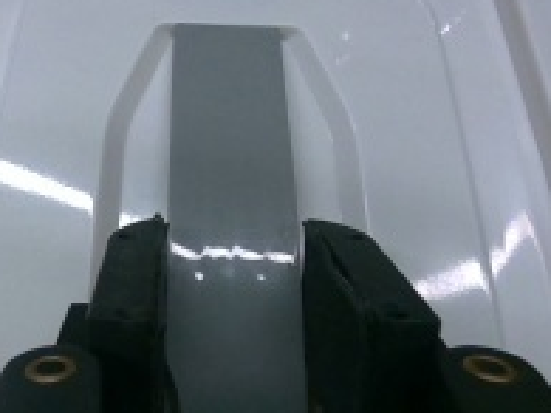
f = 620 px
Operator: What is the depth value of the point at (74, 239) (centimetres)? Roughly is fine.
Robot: It's about 13 centimetres away.
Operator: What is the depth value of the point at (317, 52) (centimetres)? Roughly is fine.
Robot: It's about 15 centimetres away.
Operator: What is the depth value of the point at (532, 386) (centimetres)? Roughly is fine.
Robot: It's about 7 centimetres away.
